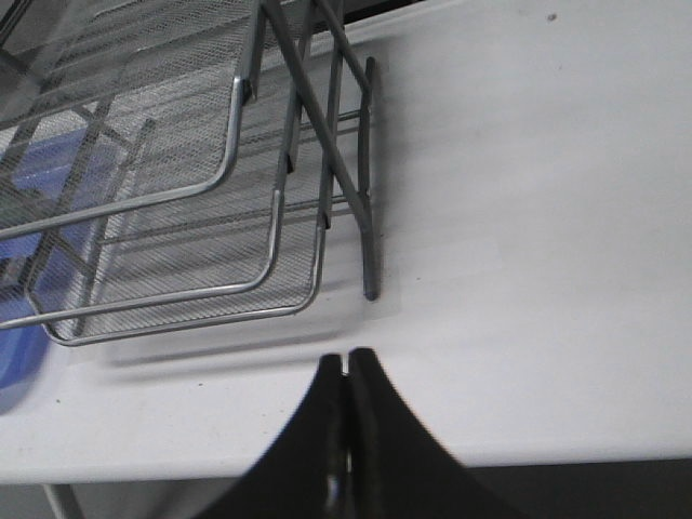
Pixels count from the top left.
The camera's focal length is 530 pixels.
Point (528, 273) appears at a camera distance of 36.7 centimetres.
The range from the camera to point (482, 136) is 44.6 centimetres.
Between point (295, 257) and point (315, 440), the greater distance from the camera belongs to point (295, 257).
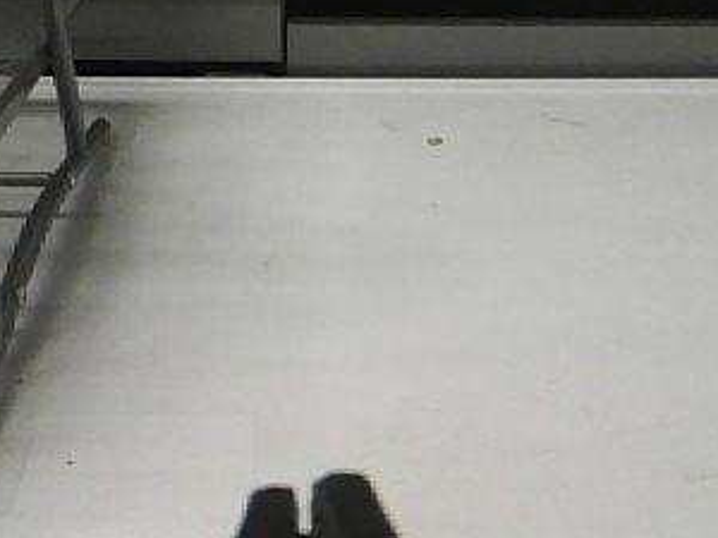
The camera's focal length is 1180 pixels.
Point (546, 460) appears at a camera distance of 40.0 centimetres.
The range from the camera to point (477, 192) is 56.7 centimetres.
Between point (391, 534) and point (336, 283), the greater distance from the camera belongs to point (336, 283).
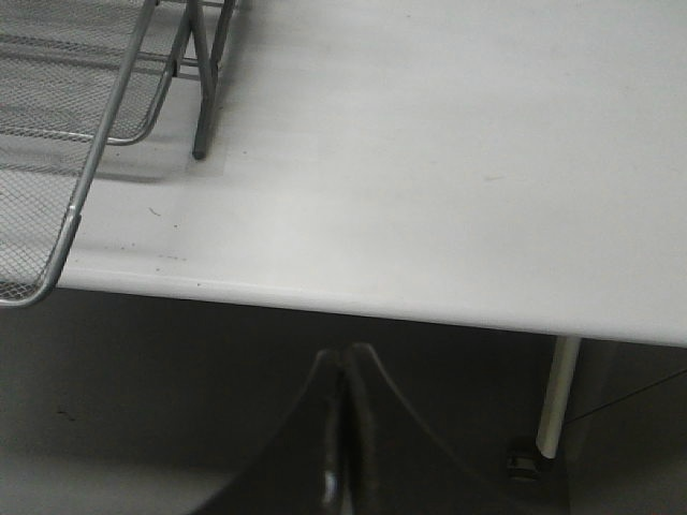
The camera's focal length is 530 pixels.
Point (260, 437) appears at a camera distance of 103.2 centimetres.
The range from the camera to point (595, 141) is 47.2 centimetres.
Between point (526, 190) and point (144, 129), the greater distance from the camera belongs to point (526, 190).
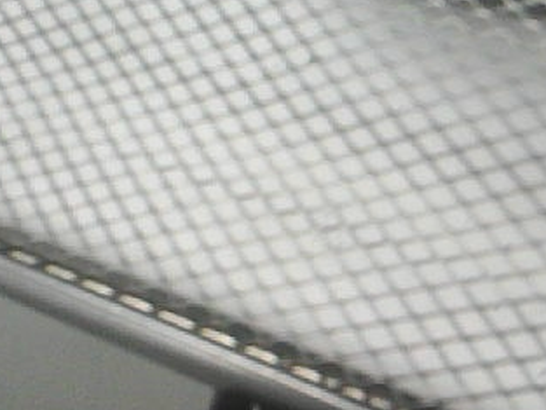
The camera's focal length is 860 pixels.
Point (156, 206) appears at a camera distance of 18.0 centimetres.
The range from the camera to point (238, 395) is 10.9 centimetres.
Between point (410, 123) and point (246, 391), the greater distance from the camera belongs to point (410, 123).
